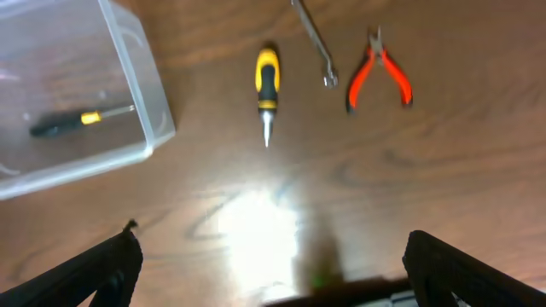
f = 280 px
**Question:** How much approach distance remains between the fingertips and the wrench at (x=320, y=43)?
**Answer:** 30.4 centimeters.

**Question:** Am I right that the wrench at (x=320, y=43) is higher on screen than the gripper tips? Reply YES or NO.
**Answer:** YES.

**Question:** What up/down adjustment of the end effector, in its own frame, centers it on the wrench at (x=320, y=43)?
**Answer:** 5.1 centimeters up.

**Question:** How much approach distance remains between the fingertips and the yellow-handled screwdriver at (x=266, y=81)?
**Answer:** 27.1 centimeters.

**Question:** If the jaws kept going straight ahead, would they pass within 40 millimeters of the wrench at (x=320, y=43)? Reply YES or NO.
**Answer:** NO.

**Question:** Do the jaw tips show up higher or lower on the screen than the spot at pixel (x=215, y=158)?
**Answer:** Lower.

